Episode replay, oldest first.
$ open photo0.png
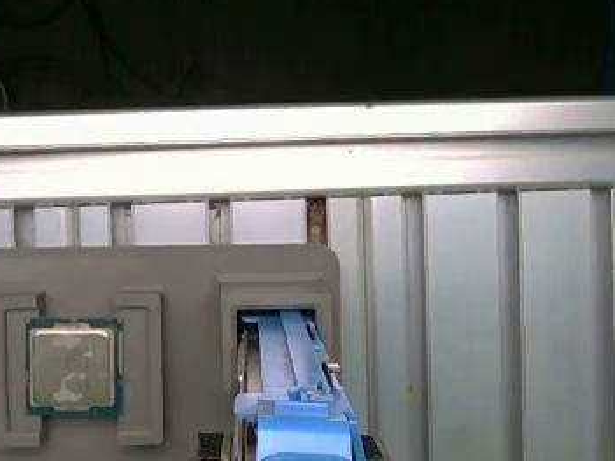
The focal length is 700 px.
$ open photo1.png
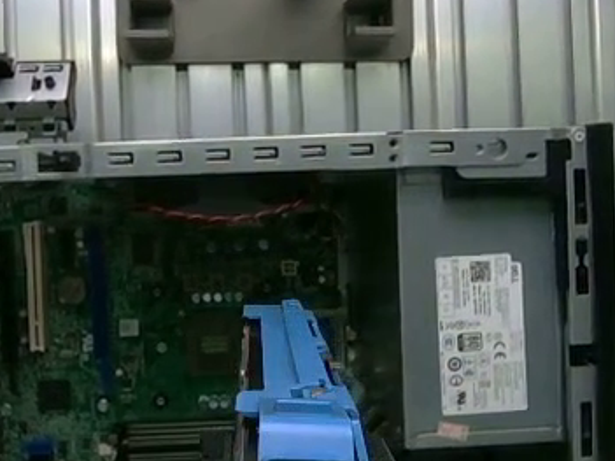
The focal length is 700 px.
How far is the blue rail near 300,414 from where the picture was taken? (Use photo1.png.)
13.1 cm

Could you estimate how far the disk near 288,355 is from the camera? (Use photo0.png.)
19.5 cm

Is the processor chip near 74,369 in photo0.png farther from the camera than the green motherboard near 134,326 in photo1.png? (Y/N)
N

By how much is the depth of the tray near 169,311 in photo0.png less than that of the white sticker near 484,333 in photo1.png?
6.2 cm

